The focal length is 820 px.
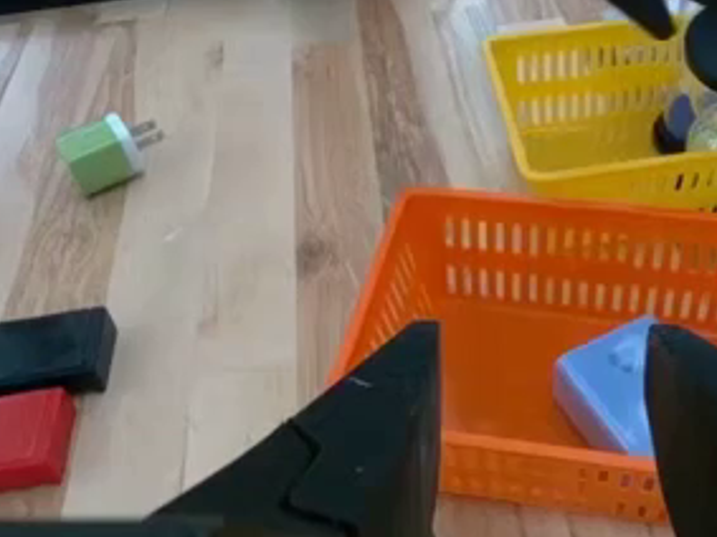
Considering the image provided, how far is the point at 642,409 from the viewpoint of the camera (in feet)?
0.916

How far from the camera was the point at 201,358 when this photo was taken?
36.5 cm

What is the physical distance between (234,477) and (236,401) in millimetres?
283

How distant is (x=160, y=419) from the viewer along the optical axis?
13.64 inches

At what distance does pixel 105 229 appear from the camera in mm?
433

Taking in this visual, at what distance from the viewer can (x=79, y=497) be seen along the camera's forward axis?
0.327 meters

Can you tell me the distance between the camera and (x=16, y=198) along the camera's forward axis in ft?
1.512

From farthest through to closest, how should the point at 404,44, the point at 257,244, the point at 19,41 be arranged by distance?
the point at 19,41, the point at 404,44, the point at 257,244

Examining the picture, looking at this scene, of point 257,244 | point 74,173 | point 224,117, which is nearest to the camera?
point 257,244

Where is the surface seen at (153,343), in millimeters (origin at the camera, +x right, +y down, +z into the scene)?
(-87, 32, 375)

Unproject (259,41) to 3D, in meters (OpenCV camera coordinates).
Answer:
(-0.063, -0.149, 0.542)

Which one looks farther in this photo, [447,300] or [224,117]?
[224,117]

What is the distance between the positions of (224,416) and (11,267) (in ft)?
0.497

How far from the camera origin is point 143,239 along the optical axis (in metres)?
0.424

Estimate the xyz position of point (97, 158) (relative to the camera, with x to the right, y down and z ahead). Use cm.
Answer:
(-13.1, -5.7, 43.8)

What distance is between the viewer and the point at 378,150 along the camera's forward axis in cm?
44.8

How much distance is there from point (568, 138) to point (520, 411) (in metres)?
0.172

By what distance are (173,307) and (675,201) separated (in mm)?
229

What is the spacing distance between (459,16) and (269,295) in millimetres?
257

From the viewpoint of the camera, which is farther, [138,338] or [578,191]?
[138,338]

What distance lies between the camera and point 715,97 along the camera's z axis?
325 mm

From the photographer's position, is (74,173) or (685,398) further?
(74,173)

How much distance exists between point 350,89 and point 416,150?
7.4 centimetres
